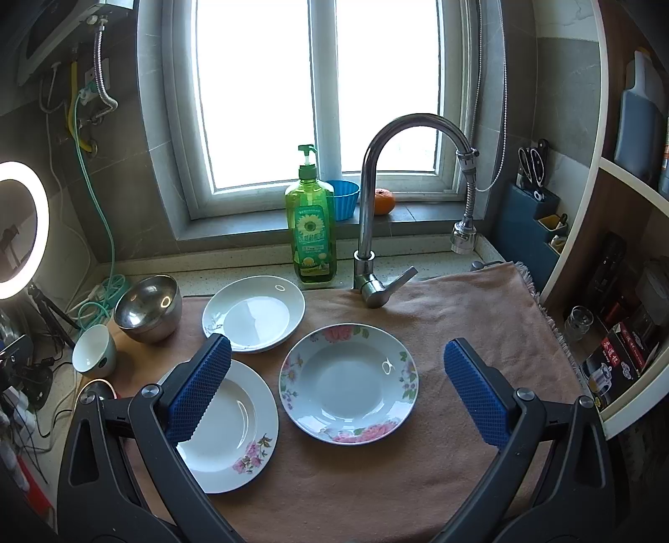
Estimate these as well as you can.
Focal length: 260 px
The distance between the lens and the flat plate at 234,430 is 10.3 inches.
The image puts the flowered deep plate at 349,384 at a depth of 12.9 inches.
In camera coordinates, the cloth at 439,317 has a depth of 16.3 inches.
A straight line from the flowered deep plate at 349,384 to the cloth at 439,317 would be 7.7 inches long.
